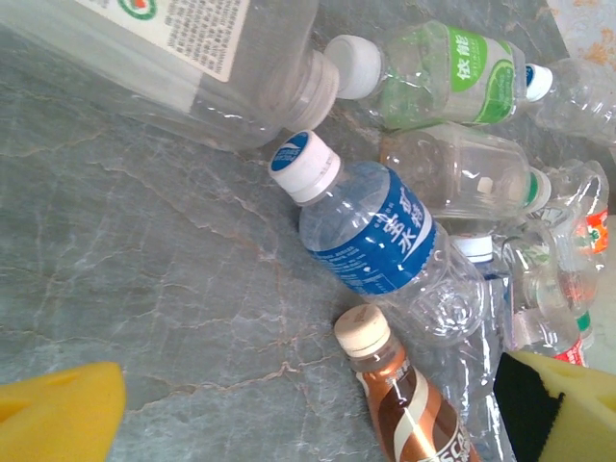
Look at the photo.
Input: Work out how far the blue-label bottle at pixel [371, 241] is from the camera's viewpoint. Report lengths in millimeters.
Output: In camera coordinates, the blue-label bottle at pixel [371, 241] has a depth of 180 mm.
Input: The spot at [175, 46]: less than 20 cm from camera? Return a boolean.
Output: true
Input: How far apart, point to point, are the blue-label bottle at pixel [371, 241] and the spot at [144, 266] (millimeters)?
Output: The distance from the blue-label bottle at pixel [371, 241] to the spot at [144, 266] is 107 mm.
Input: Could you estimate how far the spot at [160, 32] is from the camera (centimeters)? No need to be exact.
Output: The estimated depth of the spot at [160, 32] from the camera is 13 cm.
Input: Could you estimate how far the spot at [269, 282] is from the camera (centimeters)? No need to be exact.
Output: In camera coordinates, the spot at [269, 282] has a depth of 22 cm.
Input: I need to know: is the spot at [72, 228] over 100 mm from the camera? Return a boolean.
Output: true
